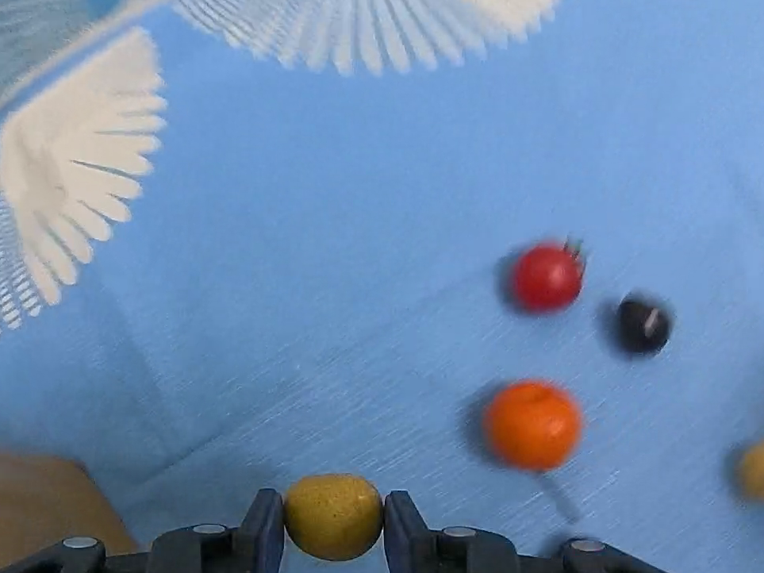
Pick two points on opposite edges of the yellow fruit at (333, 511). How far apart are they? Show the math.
Physical size ≈ 2.2 cm
Edge pixels: (333, 474), (333, 561)
Size in pixels = 561 - 474 = 87 px
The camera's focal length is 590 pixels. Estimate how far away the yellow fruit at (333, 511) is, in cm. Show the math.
Distance from the camera = focal length * physical size / size in pixels = 590 * 2.2 / 87 = 14.9 cm
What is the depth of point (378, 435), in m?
0.25
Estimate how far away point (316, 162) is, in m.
0.29
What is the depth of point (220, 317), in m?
0.28
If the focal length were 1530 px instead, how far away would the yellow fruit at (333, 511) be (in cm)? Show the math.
Distance from the camera = focal length * physical size / size in pixels = 1530 * 2.2 / 87 = 38.7 cm
